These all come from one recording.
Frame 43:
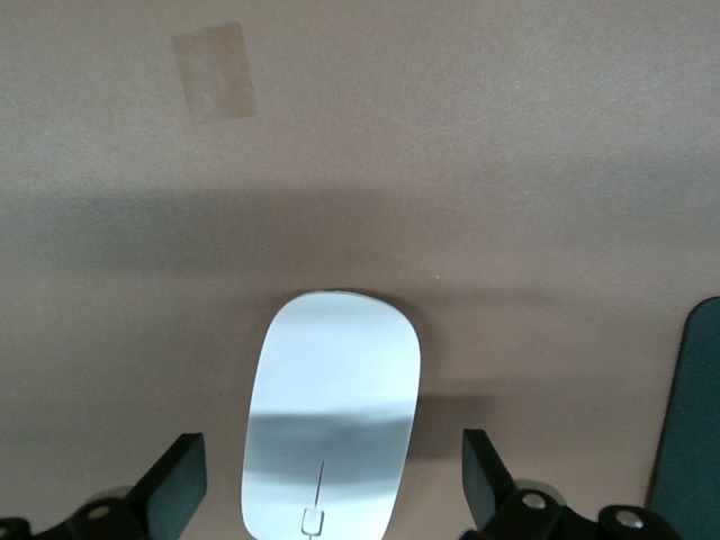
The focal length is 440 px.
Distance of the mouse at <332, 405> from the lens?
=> 6.1 inches.
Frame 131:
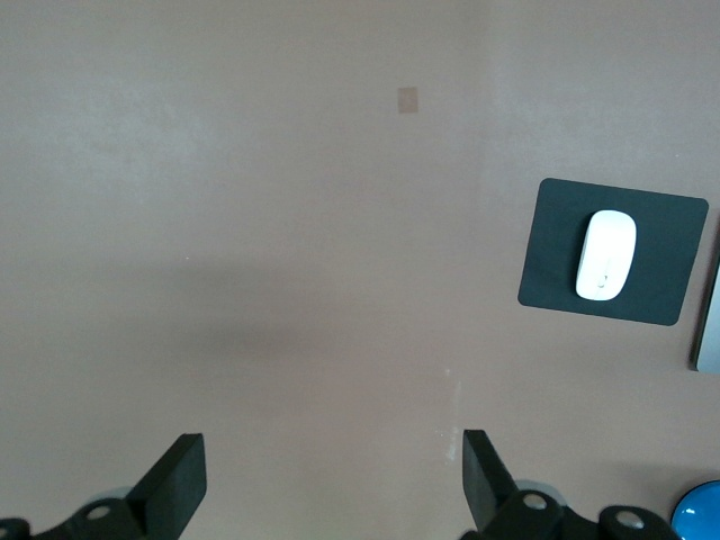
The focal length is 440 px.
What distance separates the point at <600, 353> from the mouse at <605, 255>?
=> 5.3 inches.
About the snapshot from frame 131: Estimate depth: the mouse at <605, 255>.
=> 20.5 inches.
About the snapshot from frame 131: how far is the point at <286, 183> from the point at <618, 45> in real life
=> 16.7 inches.
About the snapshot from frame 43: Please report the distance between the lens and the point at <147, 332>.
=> 6.6 inches.
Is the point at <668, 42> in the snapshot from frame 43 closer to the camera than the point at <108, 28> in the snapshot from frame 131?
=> Yes.
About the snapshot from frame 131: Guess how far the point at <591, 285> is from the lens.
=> 21.0 inches.
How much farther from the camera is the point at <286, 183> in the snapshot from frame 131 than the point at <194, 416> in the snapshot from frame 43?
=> 14.7 inches.
